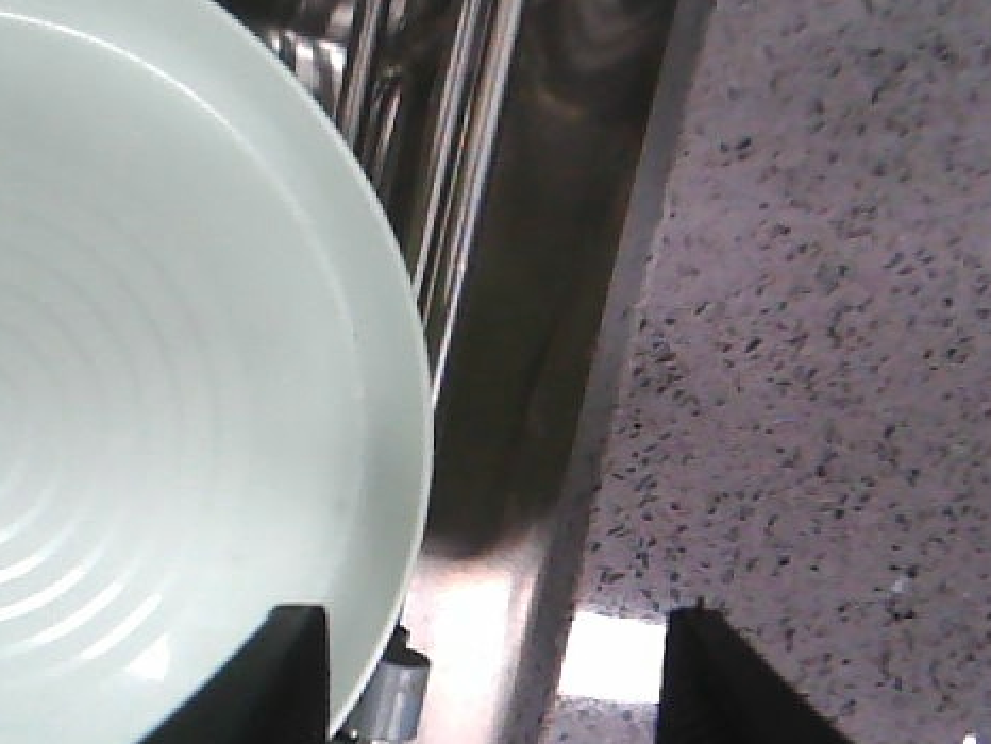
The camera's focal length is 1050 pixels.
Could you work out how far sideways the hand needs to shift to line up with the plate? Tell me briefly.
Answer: 3 inches left, roughly.
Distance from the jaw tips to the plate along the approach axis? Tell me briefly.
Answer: Roughly 4 inches ahead of the tips.
